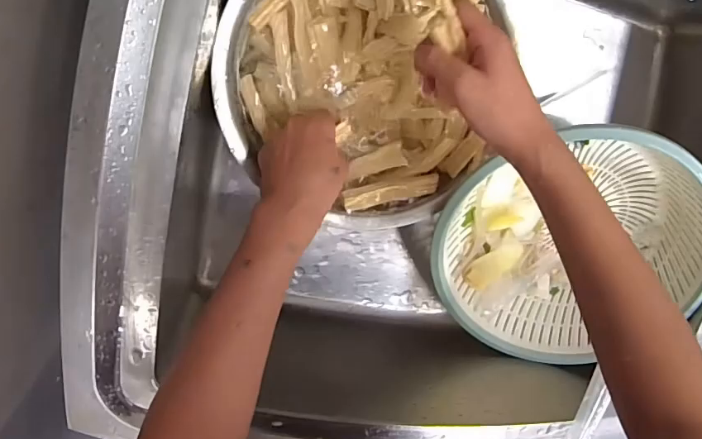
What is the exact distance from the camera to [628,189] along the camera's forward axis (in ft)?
1.60

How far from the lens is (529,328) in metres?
0.56

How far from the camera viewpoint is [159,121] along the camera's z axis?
300 millimetres

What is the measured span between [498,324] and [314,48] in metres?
0.36

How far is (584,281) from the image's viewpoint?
0.29 metres

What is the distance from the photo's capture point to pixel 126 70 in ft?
0.92

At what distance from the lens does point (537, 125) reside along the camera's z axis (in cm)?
30.6

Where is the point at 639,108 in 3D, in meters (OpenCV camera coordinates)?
(0.356, -0.119, 0.541)

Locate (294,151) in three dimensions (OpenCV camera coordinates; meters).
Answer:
(-0.043, -0.051, 0.383)

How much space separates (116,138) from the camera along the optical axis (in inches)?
11.51

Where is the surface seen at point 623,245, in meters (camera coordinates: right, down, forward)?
(0.162, 0.023, 0.275)

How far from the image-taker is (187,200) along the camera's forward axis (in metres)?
0.49

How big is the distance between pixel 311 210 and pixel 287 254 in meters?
0.04

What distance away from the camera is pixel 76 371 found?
1.136 feet
